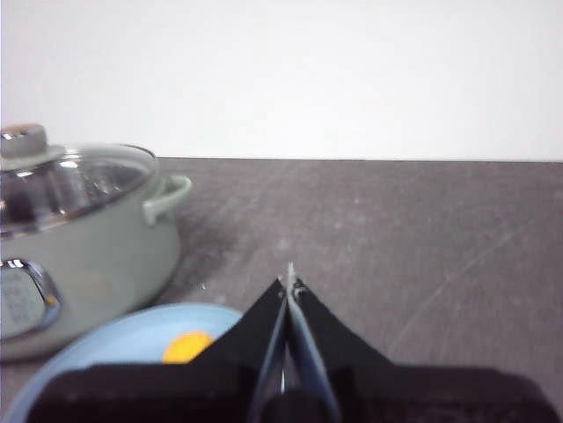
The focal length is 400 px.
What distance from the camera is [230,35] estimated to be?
2.471 ft

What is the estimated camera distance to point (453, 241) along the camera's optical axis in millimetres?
500

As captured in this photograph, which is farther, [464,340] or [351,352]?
[464,340]

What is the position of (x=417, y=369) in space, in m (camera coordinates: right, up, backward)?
(0.019, -0.023, -0.058)

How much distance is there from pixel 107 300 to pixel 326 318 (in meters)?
0.319

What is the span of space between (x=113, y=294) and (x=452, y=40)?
0.644 metres

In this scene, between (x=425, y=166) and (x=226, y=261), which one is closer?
(x=226, y=261)

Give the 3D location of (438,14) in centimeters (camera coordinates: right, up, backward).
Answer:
(24.8, 32.3, -65.9)

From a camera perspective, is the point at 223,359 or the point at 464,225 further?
the point at 464,225

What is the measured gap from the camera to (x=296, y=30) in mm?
722

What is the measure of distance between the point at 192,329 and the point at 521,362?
0.287 meters

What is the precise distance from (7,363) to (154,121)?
61.5cm

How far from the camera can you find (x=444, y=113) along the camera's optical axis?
0.724m

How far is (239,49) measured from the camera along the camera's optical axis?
2.500ft

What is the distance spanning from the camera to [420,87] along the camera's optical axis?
2.346 feet

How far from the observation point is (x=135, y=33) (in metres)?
0.791

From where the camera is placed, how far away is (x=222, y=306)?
0.422 meters

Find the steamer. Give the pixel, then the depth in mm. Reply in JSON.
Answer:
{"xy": [97, 256], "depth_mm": 345}

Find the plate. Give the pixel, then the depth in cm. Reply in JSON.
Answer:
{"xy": [114, 347], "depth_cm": 35.9}
